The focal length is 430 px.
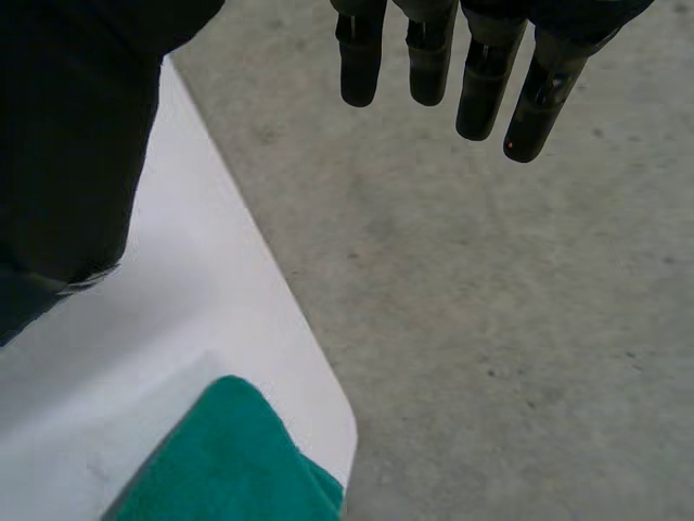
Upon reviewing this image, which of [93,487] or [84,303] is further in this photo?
[84,303]

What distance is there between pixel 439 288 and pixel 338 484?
0.939ft

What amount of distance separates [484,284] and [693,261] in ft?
0.81

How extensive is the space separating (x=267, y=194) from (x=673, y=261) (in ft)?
1.73

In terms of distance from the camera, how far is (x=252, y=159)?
587 millimetres

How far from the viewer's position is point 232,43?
0.56m

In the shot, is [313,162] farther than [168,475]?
Yes

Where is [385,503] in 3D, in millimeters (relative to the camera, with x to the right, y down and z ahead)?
(67, 392, 676)

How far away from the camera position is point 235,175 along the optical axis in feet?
1.96

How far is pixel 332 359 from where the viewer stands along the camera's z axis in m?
0.64

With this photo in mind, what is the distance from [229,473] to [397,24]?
1.662 ft

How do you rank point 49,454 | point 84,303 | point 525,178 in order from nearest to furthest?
point 49,454 → point 84,303 → point 525,178

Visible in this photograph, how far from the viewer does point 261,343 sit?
0.48m

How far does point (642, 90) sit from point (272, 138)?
44.9 cm

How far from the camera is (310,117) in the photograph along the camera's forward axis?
22.07 inches

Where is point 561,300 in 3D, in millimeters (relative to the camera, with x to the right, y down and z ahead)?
(285, 56, 556)

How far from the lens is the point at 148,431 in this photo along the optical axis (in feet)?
0.94

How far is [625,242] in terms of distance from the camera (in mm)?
526

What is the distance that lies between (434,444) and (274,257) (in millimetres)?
365

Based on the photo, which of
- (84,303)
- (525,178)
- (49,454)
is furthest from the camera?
(525,178)

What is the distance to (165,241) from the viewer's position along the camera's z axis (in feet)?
1.29

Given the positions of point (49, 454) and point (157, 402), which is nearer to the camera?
point (49, 454)

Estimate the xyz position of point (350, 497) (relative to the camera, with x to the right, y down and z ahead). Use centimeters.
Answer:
(1.2, 38.8, 68.5)
